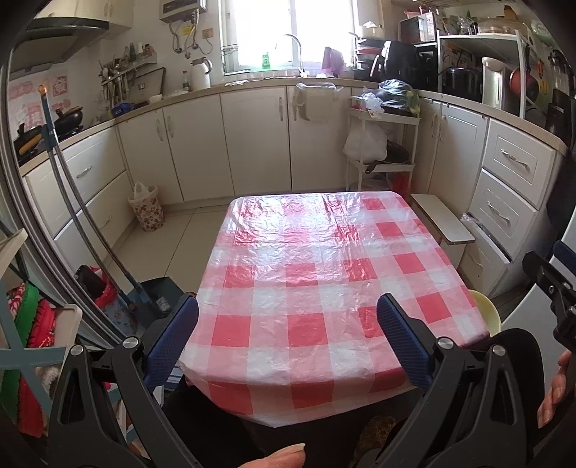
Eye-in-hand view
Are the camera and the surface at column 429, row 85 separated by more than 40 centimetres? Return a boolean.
True
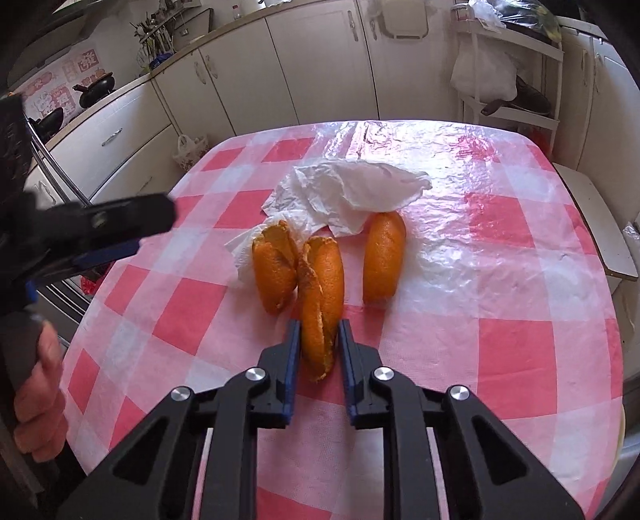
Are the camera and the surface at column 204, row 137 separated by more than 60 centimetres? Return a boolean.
True
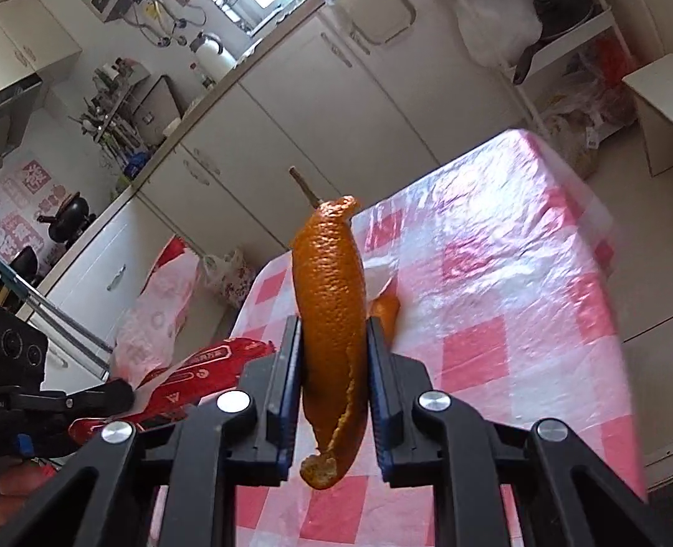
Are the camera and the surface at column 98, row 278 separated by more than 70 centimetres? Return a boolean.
True
